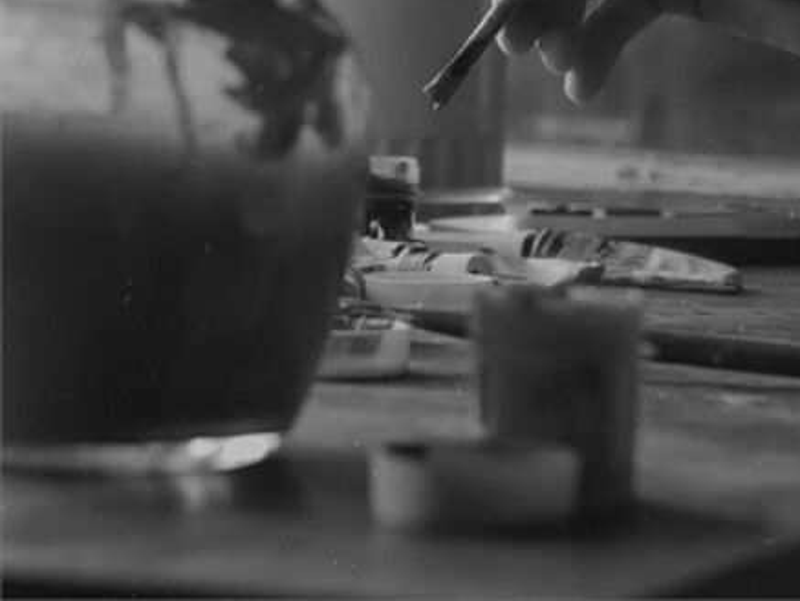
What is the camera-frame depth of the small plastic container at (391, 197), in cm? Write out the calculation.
Edges: (395, 155), (385, 239)
Actual size across the view ≈ 3.3 cm
Size in the image = √((395 - 385)² + (239 - 155)²) = 85 px
Focal length ≈ 3720 px
Depth = focal length × actual size / size in the image = 3720 × 3.3 / 85 = 144.4 cm
